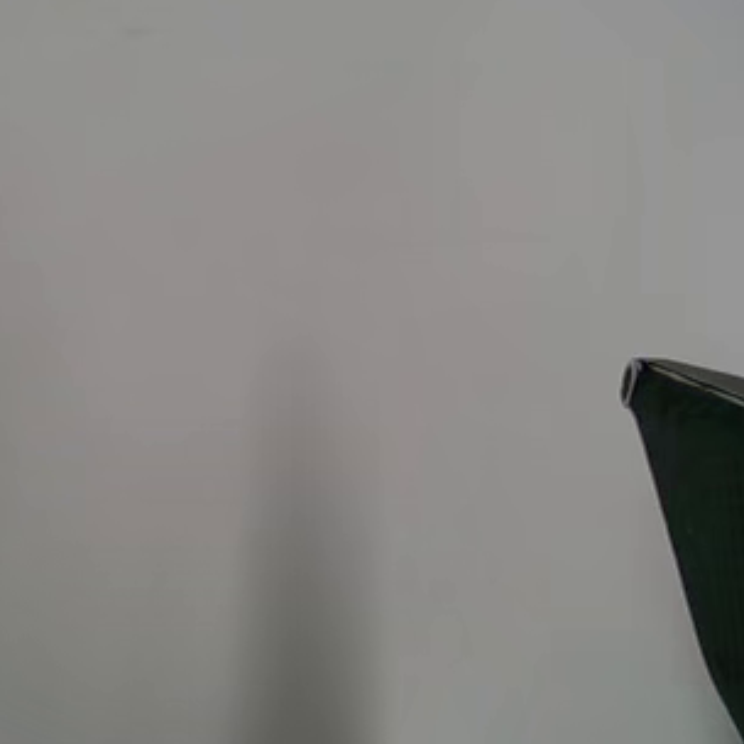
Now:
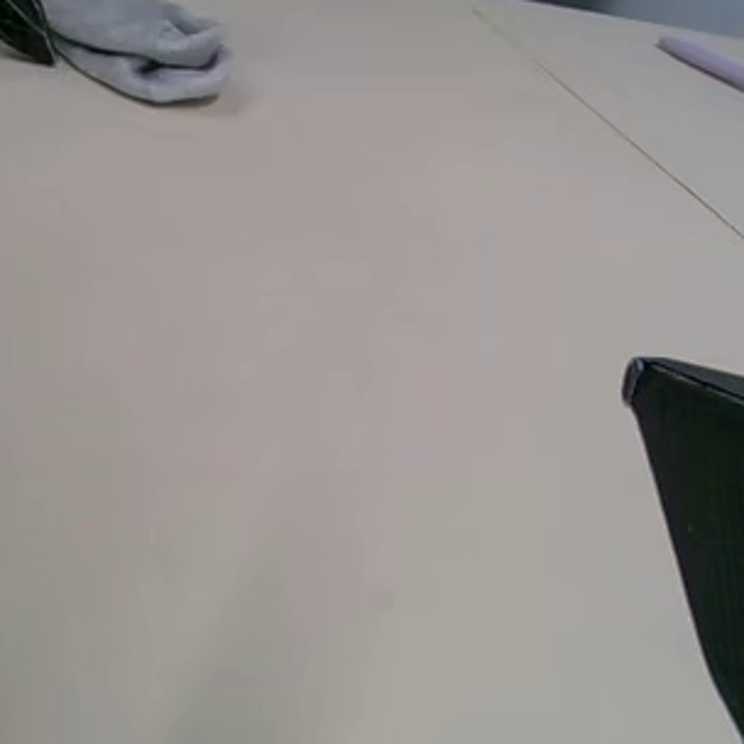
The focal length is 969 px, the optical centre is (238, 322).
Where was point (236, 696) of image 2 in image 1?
[7, 102]
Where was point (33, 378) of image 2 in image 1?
out of view
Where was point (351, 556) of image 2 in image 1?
[108, 4]
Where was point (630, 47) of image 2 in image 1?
out of view
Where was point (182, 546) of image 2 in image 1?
out of view
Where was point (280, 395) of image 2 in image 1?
out of view
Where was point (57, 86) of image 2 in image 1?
out of view
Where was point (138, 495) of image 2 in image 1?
out of view
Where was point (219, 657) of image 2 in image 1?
out of view
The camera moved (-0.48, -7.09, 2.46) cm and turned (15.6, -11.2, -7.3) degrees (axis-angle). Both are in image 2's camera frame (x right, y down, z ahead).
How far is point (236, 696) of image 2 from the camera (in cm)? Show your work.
In image 1: (7, 102)
Lens distortion: small
Without the rotation = (7, 102) rotated by (-15.6, 11.2, 7.3) degrees = (216, 357)
Disparity in y = 357 - 696 = -339 px
Pixels from centre = 357 - 322 = 35 px
Depth = (focal length * move down - pixels from centre * move ahead) / disparity = (969 * (-7.09) - 35 * 2.46) / (-339) = (-6870.21 - 86.1) / (-339) = -6956.31 / (-339) = 20.5 cm
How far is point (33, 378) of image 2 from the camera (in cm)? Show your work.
In image 1: out of view, so can't triangulate
Depth by eye ≈ 27.7 cm
